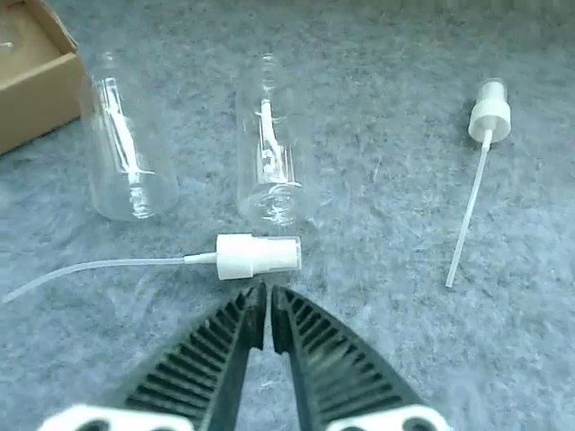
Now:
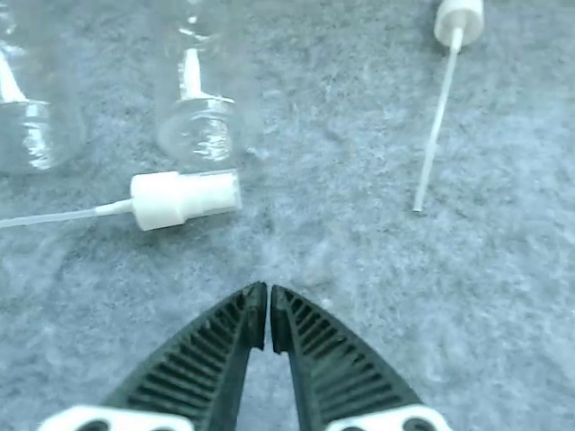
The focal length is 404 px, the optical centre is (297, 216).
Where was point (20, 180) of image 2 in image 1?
[120, 225]
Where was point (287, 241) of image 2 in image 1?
[336, 302]
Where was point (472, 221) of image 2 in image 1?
[496, 301]
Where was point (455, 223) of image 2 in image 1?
[482, 301]
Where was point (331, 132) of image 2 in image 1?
[377, 209]
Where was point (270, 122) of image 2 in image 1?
[326, 196]
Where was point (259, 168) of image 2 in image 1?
[315, 235]
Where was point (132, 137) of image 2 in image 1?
[212, 198]
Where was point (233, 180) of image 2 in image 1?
[296, 246]
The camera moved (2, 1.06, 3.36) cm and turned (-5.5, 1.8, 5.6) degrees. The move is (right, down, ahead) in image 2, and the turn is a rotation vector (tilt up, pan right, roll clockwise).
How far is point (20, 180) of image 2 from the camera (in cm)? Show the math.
Same point in image 1: (120, 225)
Lens distortion: small
With the camera's turn undone = (120, 225) rotated by (5.5, -1.8, -5.6) degrees = (104, 204)
Disparity in x = 104 - 20 = 84 px
Pixels from centre = 104 - 297 = -193 px
Depth = (focal length * move right - pixels from centre * move ahead) / disparity = (404 * 2 - (-193) * 3.36) / 84 = (808 - (-648.48)) / 84 = 1456.48 / 84 = 17.3 cm
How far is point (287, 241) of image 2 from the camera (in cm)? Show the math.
Same point in image 1: (336, 302)
Lens distortion: small
With the camera's turn undone = (336, 302) rotated by (5.5, -1.8, -5.6) degrees = (329, 259)
Disparity in x = 329 - 287 = 42 px
Pixels from centre = 329 - 297 = 32 px
Depth = (focal length * move right - pixels from centre * move ahead) / disparity = (404 * 2 - 32 * 3.36) / 42 = (808 - 107.52) / 42 = 700.48 / 42 = 16.7 cm
